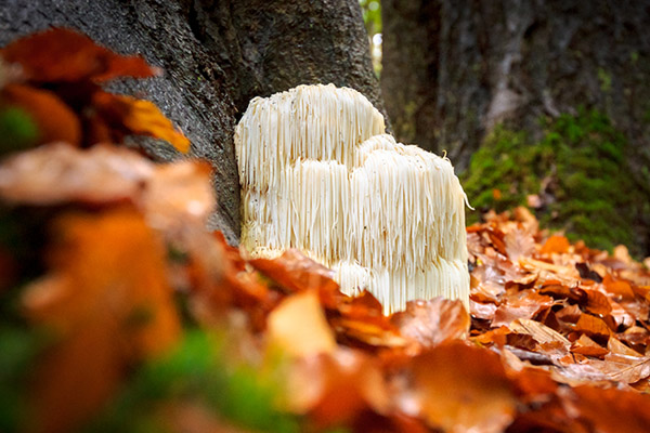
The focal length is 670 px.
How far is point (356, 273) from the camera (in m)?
0.668
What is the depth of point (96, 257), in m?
0.355
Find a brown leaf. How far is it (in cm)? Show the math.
Pixel: (336, 388)
Endpoints: (286, 390), (385, 385)
Apparent span = sqrt((385 - 286)^2 + (390 - 385)^2) = 99 px
Physical span ≈ 5.9 cm
Distance = focal length * physical span / apparent span = 670 * 5.9 / 99 = 39.9 cm
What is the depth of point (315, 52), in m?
0.928
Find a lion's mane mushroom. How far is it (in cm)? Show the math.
Pixel: (350, 195)
Endpoints: (242, 117), (467, 281)
Apparent span = sqrt((467 - 242)^2 + (281 - 117)^2) = 278 px
Physical span ≈ 28.6 cm
Distance = focal length * physical span / apparent span = 670 * 28.6 / 278 = 68.9 cm
